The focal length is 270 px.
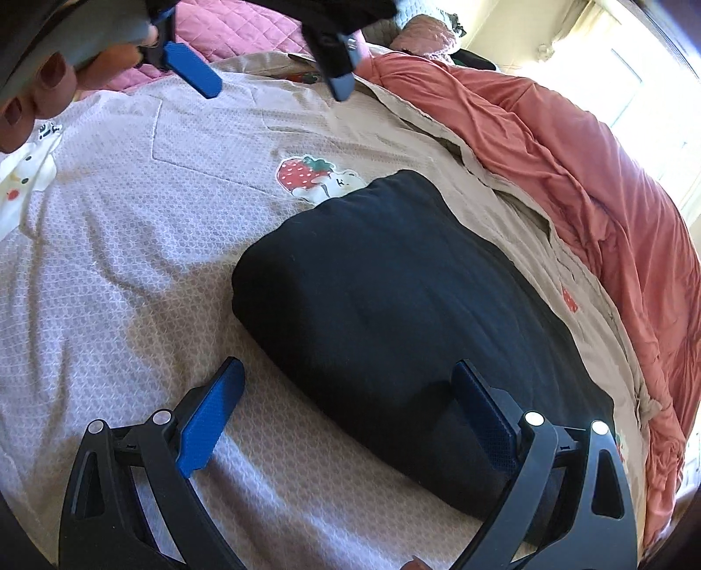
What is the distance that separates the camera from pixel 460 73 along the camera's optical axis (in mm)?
524

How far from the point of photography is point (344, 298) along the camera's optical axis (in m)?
0.12

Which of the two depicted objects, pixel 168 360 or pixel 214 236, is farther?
pixel 214 236

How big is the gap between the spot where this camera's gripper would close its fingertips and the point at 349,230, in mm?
69

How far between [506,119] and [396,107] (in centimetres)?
25.2

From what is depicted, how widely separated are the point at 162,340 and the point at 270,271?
0.191 ft

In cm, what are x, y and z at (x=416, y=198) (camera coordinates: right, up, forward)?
(5.6, 7.3, 20.6)

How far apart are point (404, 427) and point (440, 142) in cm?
46.6

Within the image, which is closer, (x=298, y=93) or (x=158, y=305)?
(x=158, y=305)

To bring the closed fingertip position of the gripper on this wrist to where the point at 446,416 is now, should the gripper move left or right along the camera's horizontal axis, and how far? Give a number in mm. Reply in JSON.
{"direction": "right", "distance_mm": 43}

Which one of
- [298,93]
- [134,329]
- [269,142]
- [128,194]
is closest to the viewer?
[134,329]

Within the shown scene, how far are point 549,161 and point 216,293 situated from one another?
0.62 metres

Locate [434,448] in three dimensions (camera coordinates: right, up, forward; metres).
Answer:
(0.037, -0.068, 0.096)

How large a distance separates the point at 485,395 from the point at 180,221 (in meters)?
0.17

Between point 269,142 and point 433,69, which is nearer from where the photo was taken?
point 269,142

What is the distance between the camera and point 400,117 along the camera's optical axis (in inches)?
15.47

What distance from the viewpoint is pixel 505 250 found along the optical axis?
0.932 ft

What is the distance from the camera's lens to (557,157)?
0.40 meters

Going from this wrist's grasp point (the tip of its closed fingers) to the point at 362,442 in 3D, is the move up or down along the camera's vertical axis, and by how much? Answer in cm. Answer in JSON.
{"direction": "down", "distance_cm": 3.0}

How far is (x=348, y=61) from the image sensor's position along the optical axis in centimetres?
8.3

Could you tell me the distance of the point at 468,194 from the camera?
337 mm

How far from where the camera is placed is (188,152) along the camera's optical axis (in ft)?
0.57

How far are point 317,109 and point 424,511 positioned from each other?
42.0cm

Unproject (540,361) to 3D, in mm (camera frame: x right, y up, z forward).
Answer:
(153, -58, 168)

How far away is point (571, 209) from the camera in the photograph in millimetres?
413

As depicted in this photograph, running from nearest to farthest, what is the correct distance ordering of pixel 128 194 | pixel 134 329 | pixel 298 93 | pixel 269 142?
pixel 134 329 < pixel 128 194 < pixel 269 142 < pixel 298 93

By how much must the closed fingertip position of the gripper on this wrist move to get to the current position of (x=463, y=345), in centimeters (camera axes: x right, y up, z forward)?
(6.1, 0.6, 0.5)
